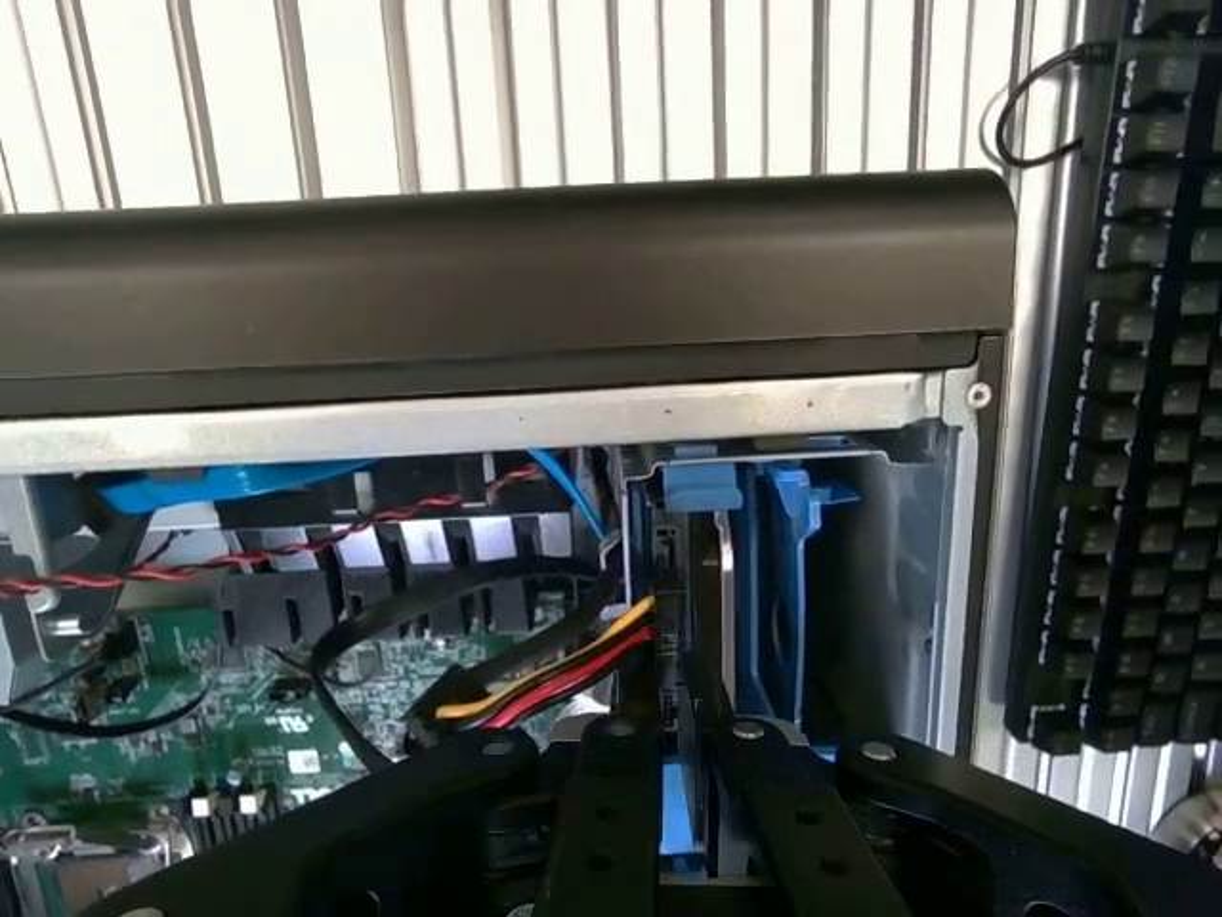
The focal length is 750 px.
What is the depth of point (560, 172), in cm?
30.0
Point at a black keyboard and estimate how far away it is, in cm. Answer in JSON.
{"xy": [1117, 621], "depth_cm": 31.6}
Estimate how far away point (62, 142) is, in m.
0.29
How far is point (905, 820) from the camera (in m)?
0.10
